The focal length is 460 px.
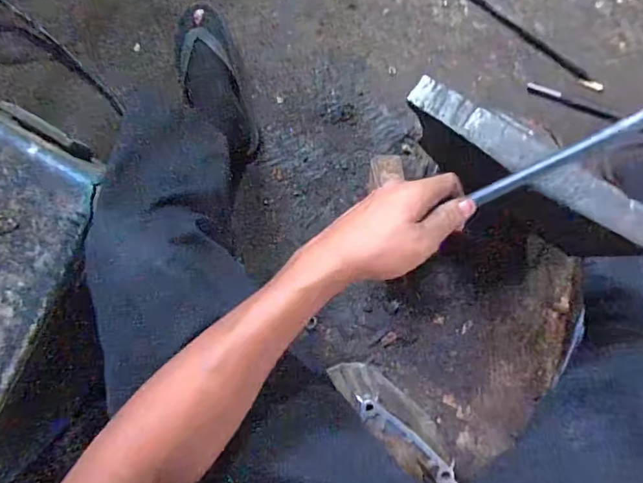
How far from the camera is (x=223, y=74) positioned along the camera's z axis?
78.6cm

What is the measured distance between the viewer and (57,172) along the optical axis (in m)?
0.452

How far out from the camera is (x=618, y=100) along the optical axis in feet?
2.871

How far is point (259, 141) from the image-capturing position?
2.707 feet

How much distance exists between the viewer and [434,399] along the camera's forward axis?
2.820 feet

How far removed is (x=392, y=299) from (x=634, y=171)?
468 mm

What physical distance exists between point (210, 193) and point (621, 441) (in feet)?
2.671

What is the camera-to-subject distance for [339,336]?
2.788 ft

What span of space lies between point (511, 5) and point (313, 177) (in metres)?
0.474

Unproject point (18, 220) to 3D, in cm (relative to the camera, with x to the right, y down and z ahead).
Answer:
(-31.3, -2.2, 45.3)

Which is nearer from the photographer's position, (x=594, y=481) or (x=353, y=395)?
(x=353, y=395)

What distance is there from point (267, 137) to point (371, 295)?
1.129 feet

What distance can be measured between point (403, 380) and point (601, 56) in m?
0.686

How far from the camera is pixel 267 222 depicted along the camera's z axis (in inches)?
32.56

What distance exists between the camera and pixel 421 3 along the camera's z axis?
86.2 cm

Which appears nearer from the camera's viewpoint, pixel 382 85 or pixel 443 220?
pixel 443 220

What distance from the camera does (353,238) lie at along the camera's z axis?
36.3 cm

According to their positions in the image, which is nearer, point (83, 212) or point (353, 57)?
point (83, 212)

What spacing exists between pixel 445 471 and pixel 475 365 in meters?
0.228

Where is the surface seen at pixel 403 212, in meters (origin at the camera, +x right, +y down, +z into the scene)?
(0.063, -0.023, 0.365)

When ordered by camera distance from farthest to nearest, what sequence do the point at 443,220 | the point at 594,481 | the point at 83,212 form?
the point at 594,481
the point at 83,212
the point at 443,220

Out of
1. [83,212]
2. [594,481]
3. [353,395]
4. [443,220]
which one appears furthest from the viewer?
[594,481]

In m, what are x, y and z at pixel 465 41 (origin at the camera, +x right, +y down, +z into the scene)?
(0.259, -0.361, 0.866)
